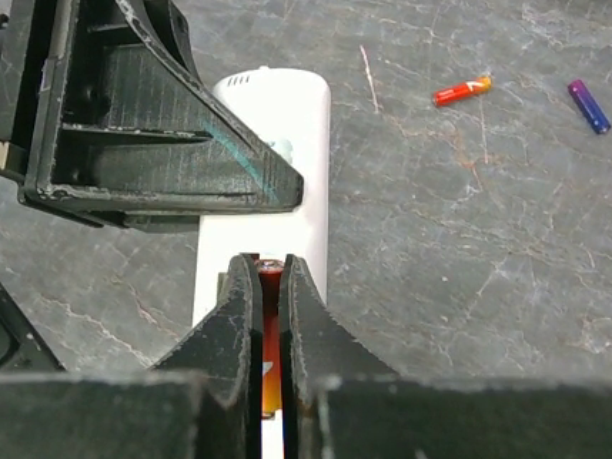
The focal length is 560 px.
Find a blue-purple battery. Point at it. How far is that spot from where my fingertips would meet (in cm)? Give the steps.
Where the fingertips would meet: at (271, 271), depth ≈ 14.9 cm
Blue-purple battery: at (598, 120), depth ≈ 38.5 cm
Ahead = object depth − fingertip depth = 38.5 − 14.9 = 23.6 cm
Right of the fingertips ≈ 22.4 cm
Down from the fingertips ≈ -7.6 cm
Total distance = √(ahead² + right² + down²) = √(23.6² + 22.4² + (-7.6)²) = 33.4 cm
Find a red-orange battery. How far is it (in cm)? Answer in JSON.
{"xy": [468, 89], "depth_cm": 41.4}
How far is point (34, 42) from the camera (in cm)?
19.3
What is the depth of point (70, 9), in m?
0.194
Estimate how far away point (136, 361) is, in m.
0.373
